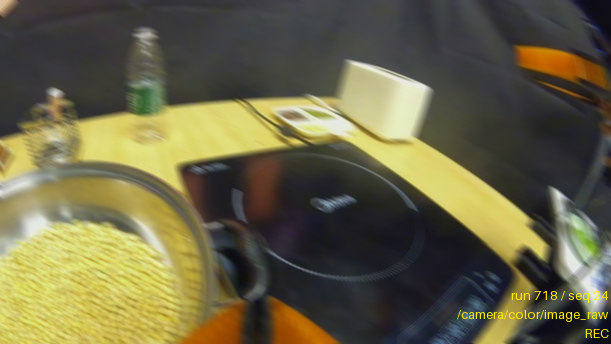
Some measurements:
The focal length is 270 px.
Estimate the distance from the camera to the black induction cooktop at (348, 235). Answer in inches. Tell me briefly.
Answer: Estimated at 9.0 inches.
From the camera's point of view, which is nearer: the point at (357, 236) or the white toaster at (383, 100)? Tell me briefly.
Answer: The point at (357, 236) is closest.
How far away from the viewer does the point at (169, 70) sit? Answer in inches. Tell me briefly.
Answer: That's 22.1 inches.
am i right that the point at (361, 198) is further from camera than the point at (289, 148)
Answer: Nope.
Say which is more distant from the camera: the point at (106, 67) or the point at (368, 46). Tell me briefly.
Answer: The point at (368, 46).
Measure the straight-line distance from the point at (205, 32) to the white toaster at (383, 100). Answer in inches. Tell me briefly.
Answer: Best guess: 18.4 inches.
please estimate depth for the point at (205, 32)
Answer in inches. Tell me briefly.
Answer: Close to 21.5 inches.
